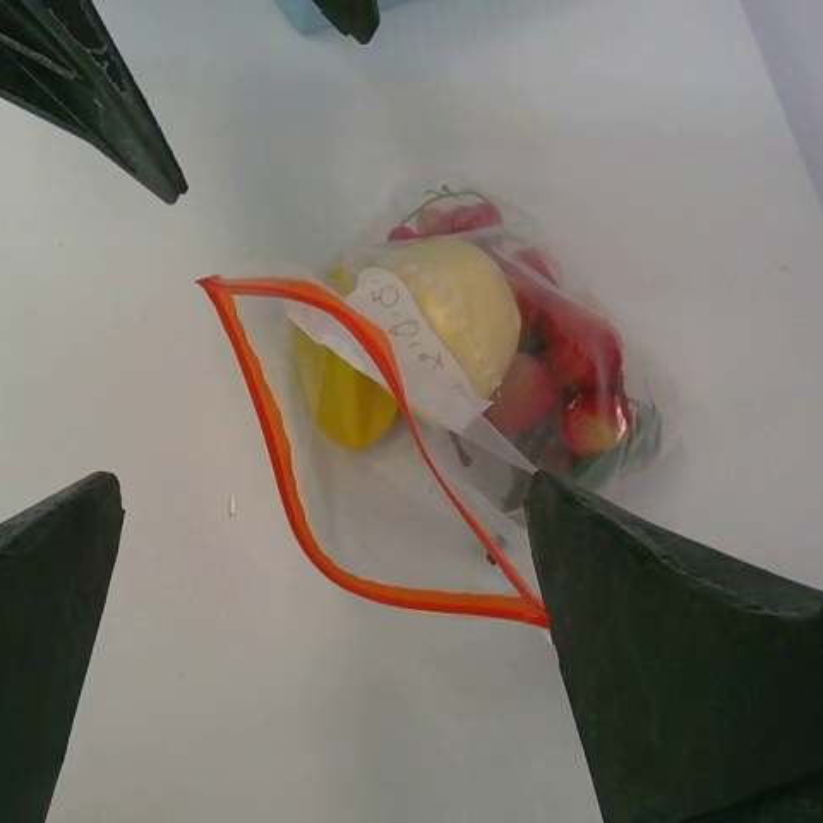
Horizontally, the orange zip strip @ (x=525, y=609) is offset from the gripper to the right.
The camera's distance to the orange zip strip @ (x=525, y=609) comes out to 0.261 meters.
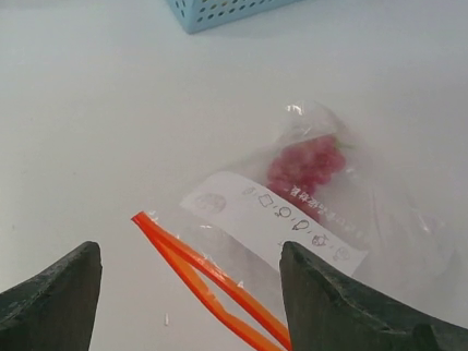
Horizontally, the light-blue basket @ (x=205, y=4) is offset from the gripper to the right.
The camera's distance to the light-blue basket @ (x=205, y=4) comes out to 0.481 meters.
